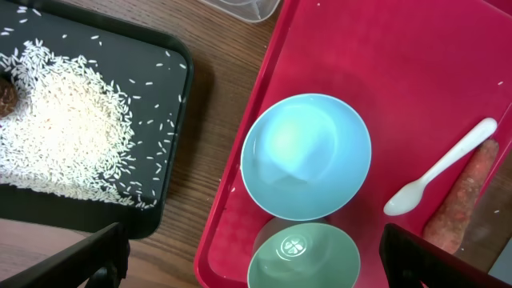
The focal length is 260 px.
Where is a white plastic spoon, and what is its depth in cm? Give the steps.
Pixel: (404, 201)
Opposite edges: (389, 215), (494, 121)
Apparent size = sqrt((494 - 389)**2 + (215 - 121)**2) = 141 px
True size ~ 15.8 cm
Distance from the camera = focal length * true size / apparent size = 260 * 15.8 / 141 = 29.1 cm
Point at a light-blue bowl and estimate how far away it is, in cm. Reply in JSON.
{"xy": [306, 151], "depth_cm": 27.7}
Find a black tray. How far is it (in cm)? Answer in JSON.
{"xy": [42, 208], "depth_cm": 24.6}
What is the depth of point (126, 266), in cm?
9.6
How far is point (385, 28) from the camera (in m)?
0.26
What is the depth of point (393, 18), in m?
0.25
